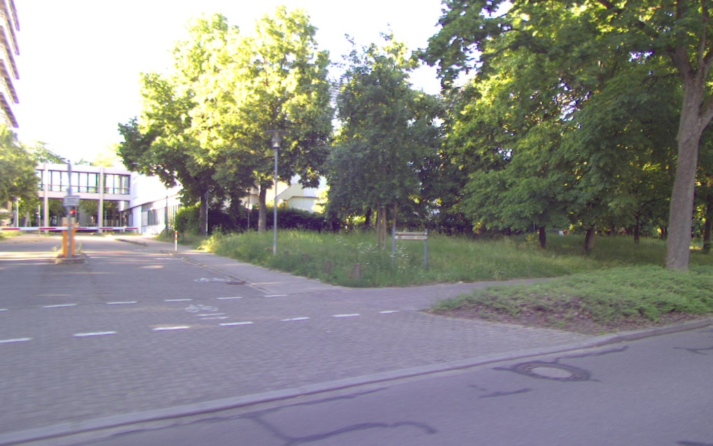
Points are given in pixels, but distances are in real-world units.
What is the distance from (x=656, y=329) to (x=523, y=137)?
13.9m

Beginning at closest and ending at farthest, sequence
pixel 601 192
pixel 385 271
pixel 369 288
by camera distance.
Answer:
1. pixel 369 288
2. pixel 385 271
3. pixel 601 192

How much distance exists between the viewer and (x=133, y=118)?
2907cm

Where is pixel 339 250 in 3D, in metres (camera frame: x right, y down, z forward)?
(-0.50, 0.76, 14.07)

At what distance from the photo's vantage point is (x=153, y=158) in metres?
26.9

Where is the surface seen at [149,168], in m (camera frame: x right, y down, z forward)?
(-11.53, -2.93, 27.17)

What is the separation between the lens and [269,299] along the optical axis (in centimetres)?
922

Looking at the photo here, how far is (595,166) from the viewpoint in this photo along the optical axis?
18.2 m

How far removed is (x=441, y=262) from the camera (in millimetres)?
14876

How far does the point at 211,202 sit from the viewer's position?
1447 inches

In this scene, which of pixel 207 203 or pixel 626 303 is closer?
pixel 626 303

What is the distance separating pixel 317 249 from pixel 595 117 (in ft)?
33.1

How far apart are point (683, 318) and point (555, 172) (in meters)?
10.7

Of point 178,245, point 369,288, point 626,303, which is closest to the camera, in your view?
point 626,303

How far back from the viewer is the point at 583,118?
1847cm

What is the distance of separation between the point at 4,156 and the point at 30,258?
26.7m

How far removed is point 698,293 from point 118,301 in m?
11.2

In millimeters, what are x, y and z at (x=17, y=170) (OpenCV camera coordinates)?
(-25974, -3832, 36800)

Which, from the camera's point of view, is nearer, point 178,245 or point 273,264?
point 273,264

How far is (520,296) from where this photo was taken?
890 cm

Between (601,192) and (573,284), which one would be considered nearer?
(573,284)

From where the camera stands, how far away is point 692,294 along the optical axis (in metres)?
10.1

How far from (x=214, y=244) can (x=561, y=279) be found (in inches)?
617
